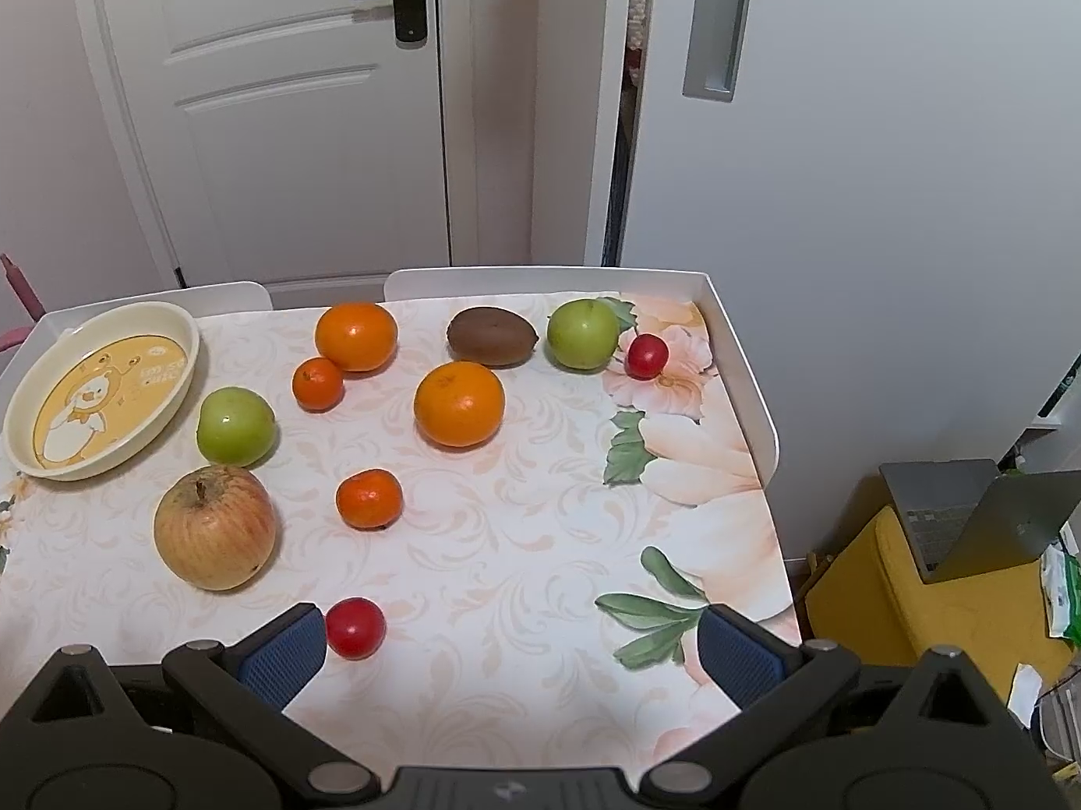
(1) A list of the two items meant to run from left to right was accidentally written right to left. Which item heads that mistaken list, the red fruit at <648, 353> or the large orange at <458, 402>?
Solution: the red fruit
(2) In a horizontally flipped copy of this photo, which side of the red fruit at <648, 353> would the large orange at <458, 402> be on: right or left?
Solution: right
